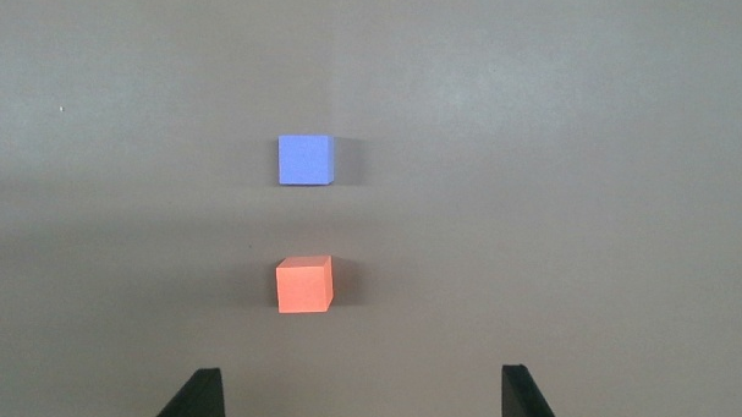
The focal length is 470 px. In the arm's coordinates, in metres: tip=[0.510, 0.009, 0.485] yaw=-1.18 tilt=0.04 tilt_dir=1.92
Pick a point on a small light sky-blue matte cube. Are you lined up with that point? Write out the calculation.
Small light sky-blue matte cube: at (306, 154)
Where the gripper would land: (397, 205)
Gap right in the image ≈ -0.109 m
Gap up in the image ≈ 0.071 m
Image right, in the arm's axes = (cos(yaw), sin(yaw)) = (cos(-1.18), sin(-1.18)) = (0.381, -0.925)
Image up, in the arm's axes = (-sin(yaw), cos(yaw)) = (0.925, 0.381)
Move = gap right × image right + gap up × image up = -0.109 × (0.381, -0.925) + 0.071 × (0.925, 0.381) = (0.024, 0.128) m
Goal = tip + move = (0.510, 0.009) + (0.024, 0.128) = (0.534, 0.137) m
Distance to move = √(0.024² + 0.128²) = 0.130 m
Lined up (within 0.02 m)? 0.130 ≥ 0.02, so no
